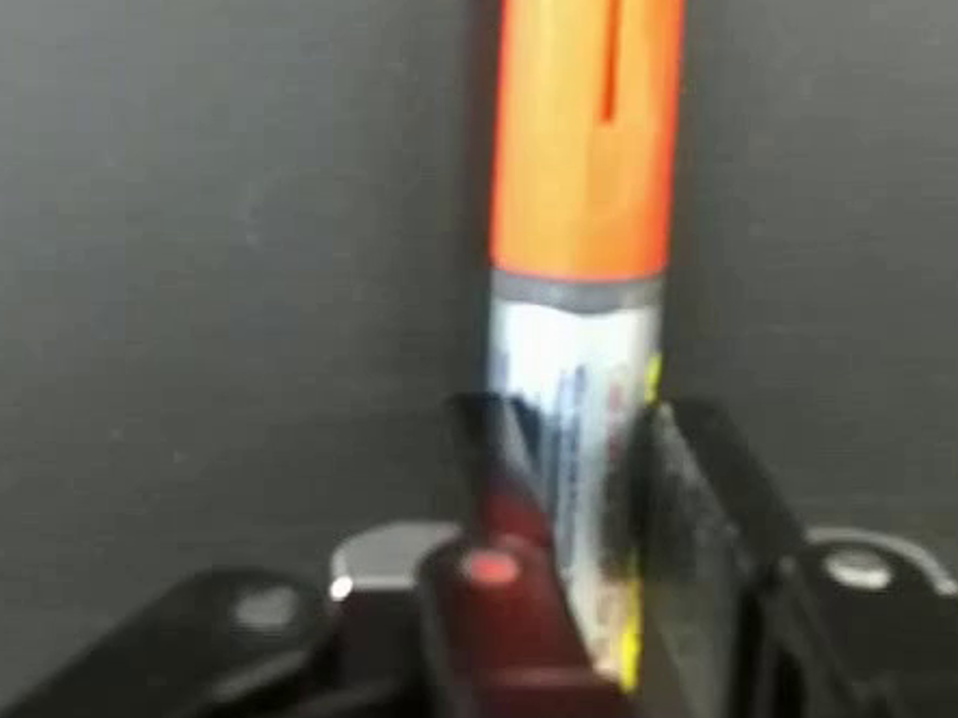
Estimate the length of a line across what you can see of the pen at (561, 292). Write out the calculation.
Real span ≈ 1.9 cm
Edges: (488, 288), (663, 299)
Span in pixels = sqrt((663 - 488)^2 + (299 - 288)^2) = 175 px
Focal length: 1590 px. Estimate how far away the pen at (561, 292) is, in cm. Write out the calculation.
Depth = focal length * real span / span in pixels = 1590 * 1.9 / 175 = 17.3 cm
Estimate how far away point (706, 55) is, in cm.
17.4
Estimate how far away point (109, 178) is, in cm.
17.6
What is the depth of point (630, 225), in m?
0.165
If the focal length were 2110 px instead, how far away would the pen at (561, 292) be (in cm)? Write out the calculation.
Depth = focal length * real span / span in pixels = 2110 * 1.9 / 175 = 22.9 cm
